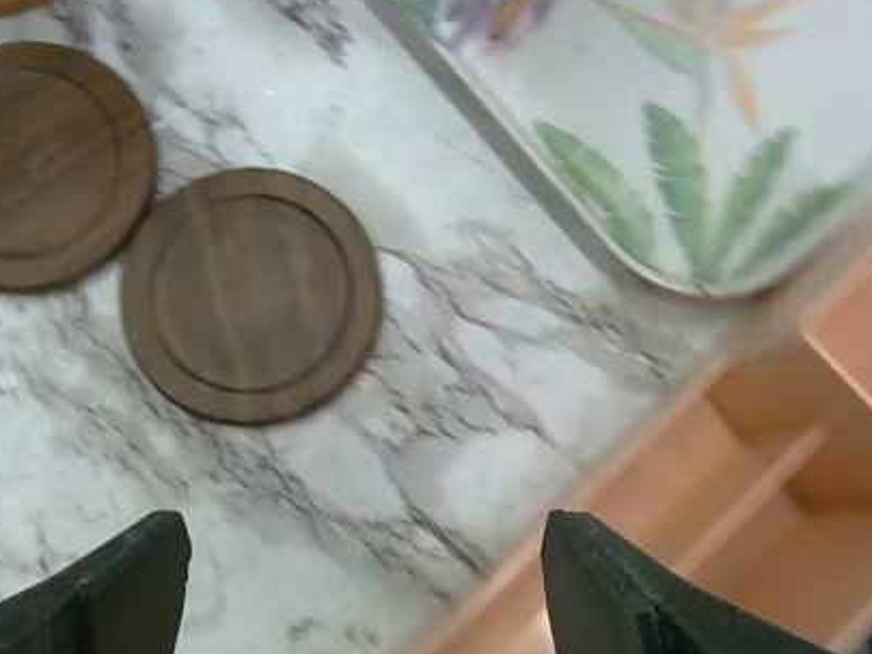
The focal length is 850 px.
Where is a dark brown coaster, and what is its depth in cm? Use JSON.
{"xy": [253, 277], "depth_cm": 29.1}
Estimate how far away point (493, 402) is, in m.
0.296
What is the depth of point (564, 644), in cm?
13.3
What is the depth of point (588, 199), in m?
0.298
